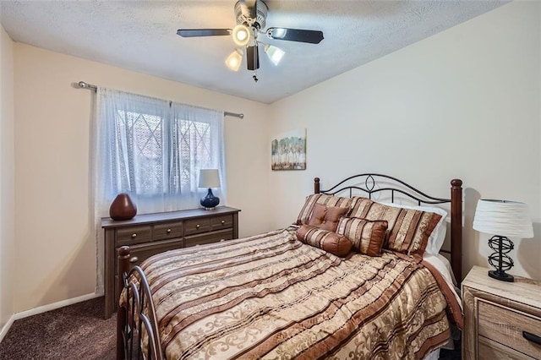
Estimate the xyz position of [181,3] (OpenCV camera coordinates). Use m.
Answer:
(-0.65, -1.28, 1.62)

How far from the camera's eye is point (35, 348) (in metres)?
1.74

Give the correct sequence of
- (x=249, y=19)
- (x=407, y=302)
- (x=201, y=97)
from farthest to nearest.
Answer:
(x=201, y=97) → (x=249, y=19) → (x=407, y=302)

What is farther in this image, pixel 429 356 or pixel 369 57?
pixel 369 57

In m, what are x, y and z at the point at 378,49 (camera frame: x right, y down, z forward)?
(1.08, -1.31, 2.25)

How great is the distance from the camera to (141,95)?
2717mm

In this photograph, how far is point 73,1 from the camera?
63.8 inches

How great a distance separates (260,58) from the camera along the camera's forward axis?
2.39 m

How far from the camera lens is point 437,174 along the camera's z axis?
79.7 inches

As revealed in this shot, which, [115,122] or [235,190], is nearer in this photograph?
[115,122]

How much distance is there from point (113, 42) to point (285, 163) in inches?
98.3

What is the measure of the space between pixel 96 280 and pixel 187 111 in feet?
7.39

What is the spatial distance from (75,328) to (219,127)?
8.72ft

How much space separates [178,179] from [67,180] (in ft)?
3.65

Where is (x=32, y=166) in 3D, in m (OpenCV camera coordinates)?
(-2.34, -0.14, 2.21)

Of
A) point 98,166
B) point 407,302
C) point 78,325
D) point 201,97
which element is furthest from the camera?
point 201,97

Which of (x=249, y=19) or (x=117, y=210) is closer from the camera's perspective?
(x=249, y=19)

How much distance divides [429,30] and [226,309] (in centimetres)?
265

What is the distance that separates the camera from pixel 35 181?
7.29 ft

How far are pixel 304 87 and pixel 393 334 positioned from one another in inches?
118

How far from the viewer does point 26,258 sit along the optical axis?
218 cm

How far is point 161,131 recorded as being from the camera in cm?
286

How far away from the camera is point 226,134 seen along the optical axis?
3496 millimetres
